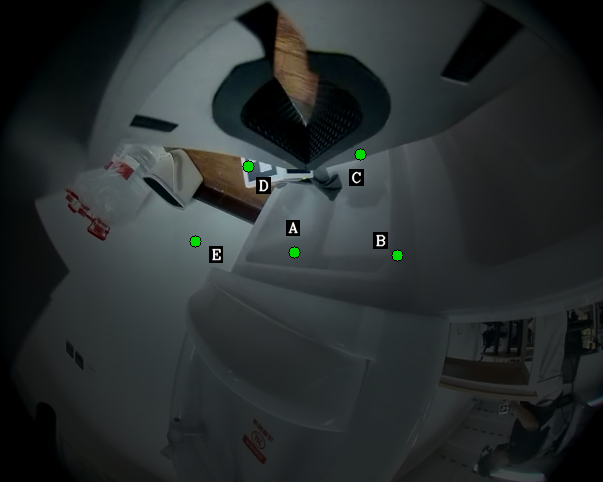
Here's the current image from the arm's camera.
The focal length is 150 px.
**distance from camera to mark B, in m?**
0.092 m.

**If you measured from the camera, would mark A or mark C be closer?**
Mark C.

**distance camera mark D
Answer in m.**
0.186 m.

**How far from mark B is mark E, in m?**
0.796 m.

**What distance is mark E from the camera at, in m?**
0.630 m.

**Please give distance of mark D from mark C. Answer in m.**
0.160 m.

